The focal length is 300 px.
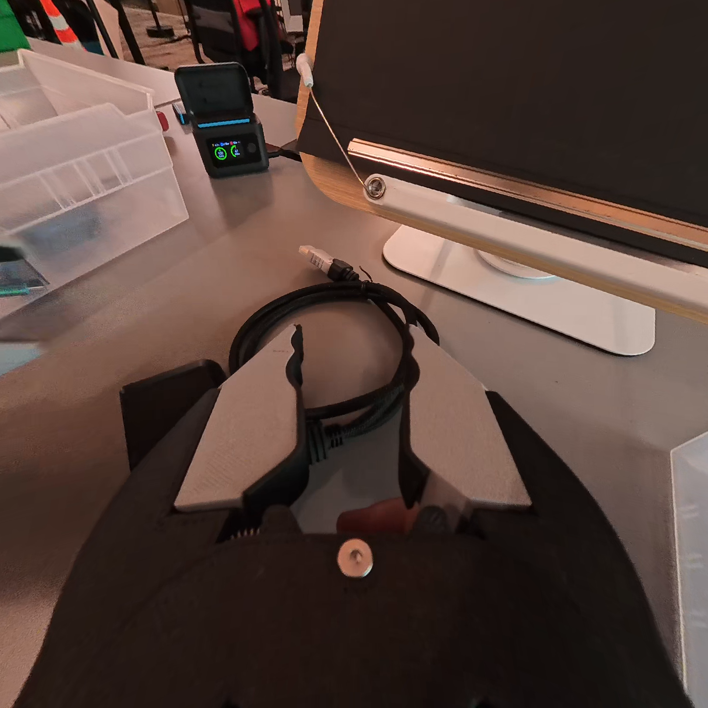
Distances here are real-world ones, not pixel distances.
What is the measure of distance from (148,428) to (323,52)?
21.4 centimetres

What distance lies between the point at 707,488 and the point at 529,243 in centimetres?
14.9

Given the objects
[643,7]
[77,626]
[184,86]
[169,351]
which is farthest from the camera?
[184,86]

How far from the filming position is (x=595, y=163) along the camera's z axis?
13.3 centimetres

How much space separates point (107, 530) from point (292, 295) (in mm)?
194

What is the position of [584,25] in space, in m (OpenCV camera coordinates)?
(0.095, -0.136, 0.123)

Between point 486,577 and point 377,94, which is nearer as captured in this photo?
point 486,577

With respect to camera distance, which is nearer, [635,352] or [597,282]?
[597,282]

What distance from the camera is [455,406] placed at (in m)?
0.087

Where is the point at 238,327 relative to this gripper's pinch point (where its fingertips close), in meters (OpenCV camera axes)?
(-0.088, -0.007, 0.074)

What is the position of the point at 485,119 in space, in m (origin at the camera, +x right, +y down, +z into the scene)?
(0.064, -0.114, 0.144)

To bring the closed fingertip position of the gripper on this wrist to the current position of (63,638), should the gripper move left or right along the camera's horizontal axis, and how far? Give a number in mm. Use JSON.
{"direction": "left", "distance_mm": 43}

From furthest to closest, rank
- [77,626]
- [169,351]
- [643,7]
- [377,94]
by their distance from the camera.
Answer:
[169,351]
[377,94]
[643,7]
[77,626]

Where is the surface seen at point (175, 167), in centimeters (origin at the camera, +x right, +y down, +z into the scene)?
(-22.6, -23.5, 37.6)

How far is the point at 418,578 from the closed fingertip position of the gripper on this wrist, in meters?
0.117

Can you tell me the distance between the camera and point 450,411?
85 mm

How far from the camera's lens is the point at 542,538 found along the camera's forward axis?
2.22 inches

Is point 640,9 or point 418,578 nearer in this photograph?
point 418,578

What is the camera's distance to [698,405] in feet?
0.645

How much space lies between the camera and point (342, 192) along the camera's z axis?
196mm

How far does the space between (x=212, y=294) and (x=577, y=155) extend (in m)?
0.249

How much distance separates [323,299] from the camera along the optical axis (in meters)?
0.241

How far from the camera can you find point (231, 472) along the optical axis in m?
0.068

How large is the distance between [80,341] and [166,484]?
22.2 centimetres

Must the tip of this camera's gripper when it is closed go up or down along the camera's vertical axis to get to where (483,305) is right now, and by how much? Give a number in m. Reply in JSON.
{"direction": "up", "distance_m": 0.026}

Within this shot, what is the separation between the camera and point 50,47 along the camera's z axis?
71.4cm

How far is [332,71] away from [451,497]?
21.7cm
